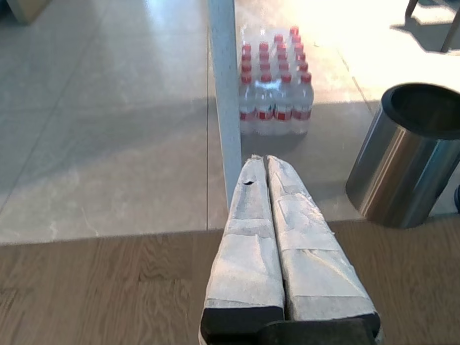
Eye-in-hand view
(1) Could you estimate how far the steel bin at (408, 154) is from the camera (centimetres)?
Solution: 70.8 cm
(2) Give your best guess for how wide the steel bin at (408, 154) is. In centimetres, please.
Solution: 21.4 cm
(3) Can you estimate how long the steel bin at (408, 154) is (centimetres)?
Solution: 37.7 cm
